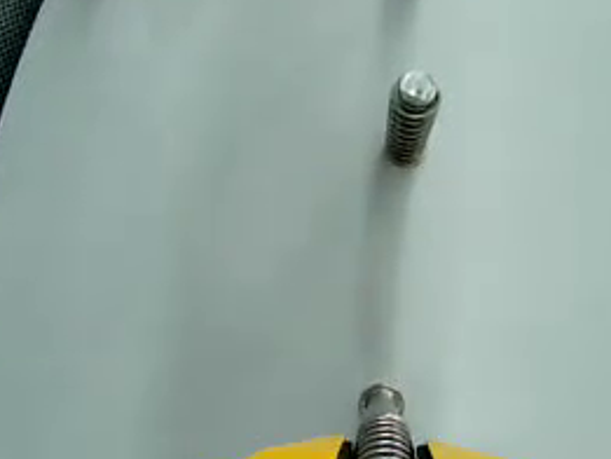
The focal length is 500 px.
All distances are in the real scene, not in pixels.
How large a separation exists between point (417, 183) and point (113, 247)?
132 mm

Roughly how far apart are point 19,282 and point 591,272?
256mm

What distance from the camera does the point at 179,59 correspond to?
0.22 m

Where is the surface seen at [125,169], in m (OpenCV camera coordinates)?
(-0.081, -0.026, 0.212)

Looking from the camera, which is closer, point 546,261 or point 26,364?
point 546,261

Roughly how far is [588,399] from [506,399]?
36 millimetres

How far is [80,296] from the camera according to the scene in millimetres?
205

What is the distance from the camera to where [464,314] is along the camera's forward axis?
0.18m

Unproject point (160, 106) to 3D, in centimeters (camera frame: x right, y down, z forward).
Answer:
(-6.7, -5.5, 21.5)

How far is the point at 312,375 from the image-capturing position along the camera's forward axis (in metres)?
0.19

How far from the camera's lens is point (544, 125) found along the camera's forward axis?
0.19 meters

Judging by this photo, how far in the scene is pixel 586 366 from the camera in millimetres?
173

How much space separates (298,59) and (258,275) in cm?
9.4

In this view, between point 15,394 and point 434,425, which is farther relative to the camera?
point 15,394

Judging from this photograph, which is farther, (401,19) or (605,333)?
(401,19)

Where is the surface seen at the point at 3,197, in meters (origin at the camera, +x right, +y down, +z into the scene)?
(-0.154, -0.014, 0.219)

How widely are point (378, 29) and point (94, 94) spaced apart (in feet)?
0.45

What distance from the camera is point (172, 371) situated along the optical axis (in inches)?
7.66

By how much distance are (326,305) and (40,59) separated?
7.76 inches

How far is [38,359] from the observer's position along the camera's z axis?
203 millimetres

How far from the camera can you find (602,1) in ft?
0.65
